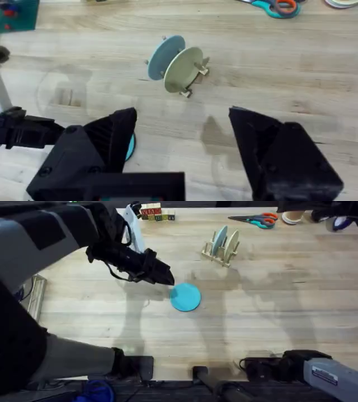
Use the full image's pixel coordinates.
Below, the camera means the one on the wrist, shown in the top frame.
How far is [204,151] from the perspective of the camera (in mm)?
468

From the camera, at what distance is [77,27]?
0.611 m

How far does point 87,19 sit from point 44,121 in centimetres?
33.6

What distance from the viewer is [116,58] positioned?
0.563m

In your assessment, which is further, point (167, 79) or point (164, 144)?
point (164, 144)

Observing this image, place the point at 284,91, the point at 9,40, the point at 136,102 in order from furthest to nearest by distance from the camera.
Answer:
the point at 9,40, the point at 136,102, the point at 284,91

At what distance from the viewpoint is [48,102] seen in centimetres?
59.3

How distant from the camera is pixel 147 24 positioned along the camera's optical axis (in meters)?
0.557

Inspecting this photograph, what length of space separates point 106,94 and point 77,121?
0.109 m

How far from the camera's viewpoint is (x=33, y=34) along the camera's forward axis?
649mm

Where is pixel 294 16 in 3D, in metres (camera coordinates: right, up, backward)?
(0.261, 0.187, -0.469)

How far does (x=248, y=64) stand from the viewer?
1.560ft

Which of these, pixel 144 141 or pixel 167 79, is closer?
pixel 167 79

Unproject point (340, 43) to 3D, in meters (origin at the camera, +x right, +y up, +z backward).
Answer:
(0.340, 0.116, -0.438)

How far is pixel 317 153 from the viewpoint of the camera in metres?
0.112

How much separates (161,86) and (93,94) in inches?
7.80

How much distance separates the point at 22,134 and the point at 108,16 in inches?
15.19
